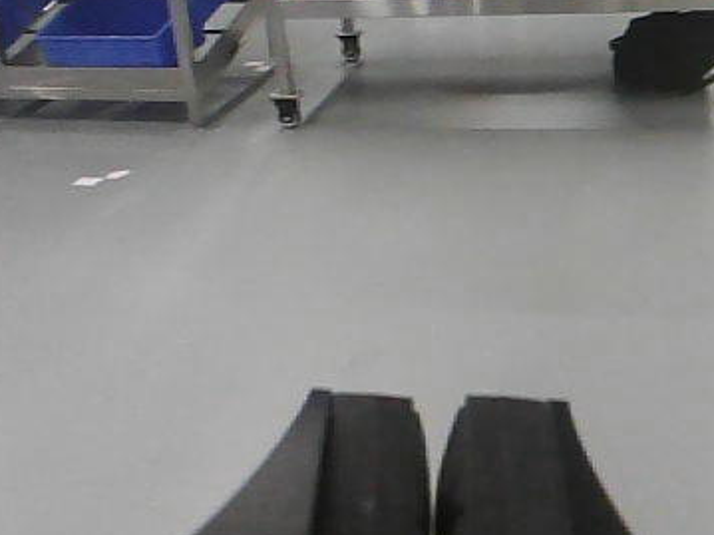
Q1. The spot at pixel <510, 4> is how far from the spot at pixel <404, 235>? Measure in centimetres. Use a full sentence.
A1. The straight-line distance between the spot at pixel <404, 235> and the spot at pixel <510, 4> is 82 cm.

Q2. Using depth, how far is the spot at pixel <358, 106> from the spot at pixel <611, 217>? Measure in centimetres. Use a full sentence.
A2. The distance separating the spot at pixel <358, 106> and the spot at pixel <611, 217> is roughly 111 cm.

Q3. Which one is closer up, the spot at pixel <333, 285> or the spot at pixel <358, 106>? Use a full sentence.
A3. Depth-wise, of the spot at pixel <333, 285> and the spot at pixel <358, 106>, the nearer is the spot at pixel <333, 285>.

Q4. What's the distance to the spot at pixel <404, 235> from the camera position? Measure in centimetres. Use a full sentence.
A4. The spot at pixel <404, 235> lies at roughly 223 cm from the camera.

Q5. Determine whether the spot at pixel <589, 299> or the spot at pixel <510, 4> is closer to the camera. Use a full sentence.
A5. Of the spot at pixel <589, 299> and the spot at pixel <510, 4>, the lower depth value goes to the spot at pixel <589, 299>.

